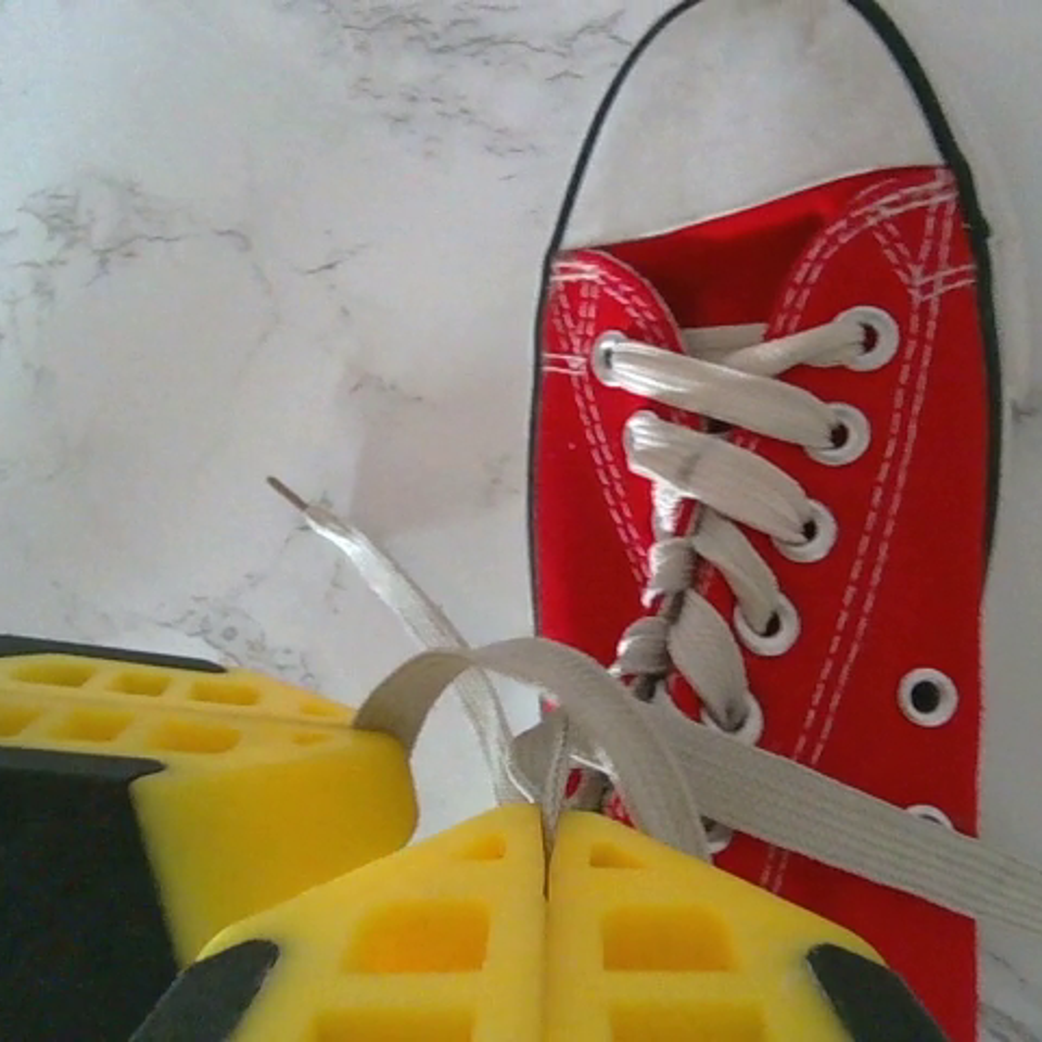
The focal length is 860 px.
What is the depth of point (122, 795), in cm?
9.1
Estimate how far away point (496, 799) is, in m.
0.195
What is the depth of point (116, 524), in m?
0.273
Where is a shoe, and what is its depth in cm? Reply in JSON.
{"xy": [782, 309], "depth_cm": 13.4}
